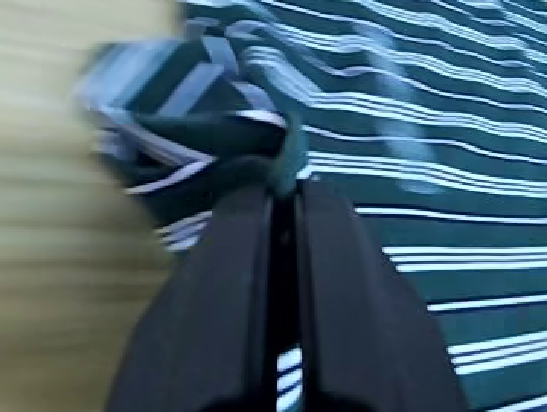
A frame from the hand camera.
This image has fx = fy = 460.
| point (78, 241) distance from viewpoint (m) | 0.13 |
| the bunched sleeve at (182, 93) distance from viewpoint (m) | 0.15 |
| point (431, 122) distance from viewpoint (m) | 0.22 |
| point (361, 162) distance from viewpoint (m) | 0.18 |
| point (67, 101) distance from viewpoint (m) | 0.14 |
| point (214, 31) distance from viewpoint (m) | 0.17 |
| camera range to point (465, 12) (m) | 0.28 |
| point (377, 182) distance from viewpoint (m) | 0.19 |
